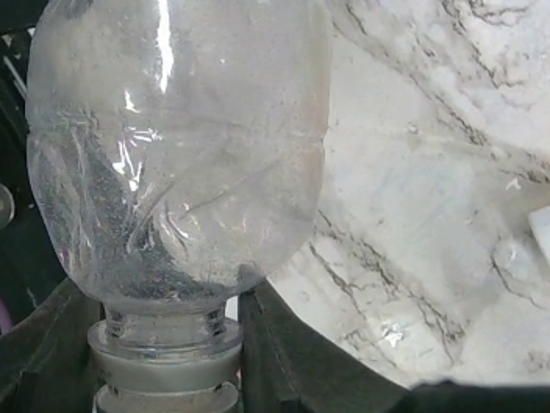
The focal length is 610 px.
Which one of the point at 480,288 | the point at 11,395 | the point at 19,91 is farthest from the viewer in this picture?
the point at 19,91

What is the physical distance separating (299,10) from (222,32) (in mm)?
17

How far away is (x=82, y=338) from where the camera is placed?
0.110 m

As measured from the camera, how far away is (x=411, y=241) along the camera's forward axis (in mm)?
313

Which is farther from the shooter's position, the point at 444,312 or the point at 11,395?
the point at 444,312

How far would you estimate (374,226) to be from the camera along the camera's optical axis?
31.6 cm

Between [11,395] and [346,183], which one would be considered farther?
[346,183]

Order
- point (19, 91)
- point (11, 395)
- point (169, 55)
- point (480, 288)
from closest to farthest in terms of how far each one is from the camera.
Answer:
point (11, 395), point (169, 55), point (480, 288), point (19, 91)

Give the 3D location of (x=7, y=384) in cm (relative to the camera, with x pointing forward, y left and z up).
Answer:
(7.7, 3.5, -2.3)

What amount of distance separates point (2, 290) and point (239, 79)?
32.9cm

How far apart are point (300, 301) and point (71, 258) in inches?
9.22

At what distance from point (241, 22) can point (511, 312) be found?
0.251m

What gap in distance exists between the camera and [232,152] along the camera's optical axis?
101 millimetres

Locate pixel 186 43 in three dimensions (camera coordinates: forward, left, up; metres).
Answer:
(0.096, 0.014, 0.026)

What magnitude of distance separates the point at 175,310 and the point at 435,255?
0.735ft

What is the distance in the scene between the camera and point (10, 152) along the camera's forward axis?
357mm

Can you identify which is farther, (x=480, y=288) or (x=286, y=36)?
(x=480, y=288)

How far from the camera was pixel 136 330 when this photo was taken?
0.355 feet

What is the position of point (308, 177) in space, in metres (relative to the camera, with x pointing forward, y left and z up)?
(0.115, -0.006, 0.005)

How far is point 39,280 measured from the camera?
0.368 metres

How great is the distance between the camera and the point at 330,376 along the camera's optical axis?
0.083 metres

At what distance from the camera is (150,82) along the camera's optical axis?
9.6 cm
